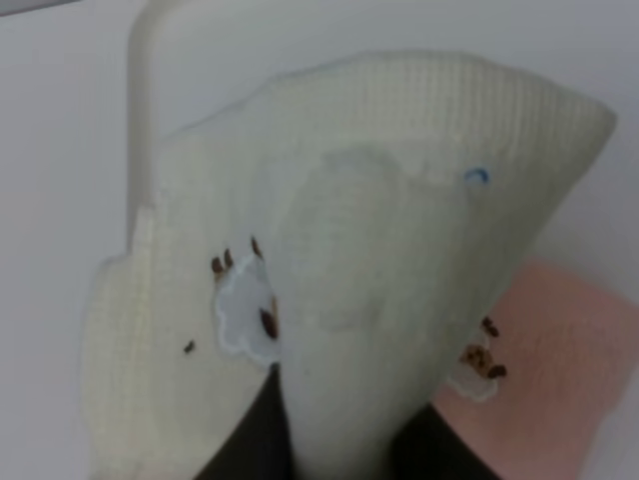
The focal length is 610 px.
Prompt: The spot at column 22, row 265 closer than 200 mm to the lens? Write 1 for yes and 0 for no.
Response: 0

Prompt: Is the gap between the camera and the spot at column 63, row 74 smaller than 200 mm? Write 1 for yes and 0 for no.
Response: 0

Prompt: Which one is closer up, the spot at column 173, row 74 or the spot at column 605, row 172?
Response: the spot at column 605, row 172

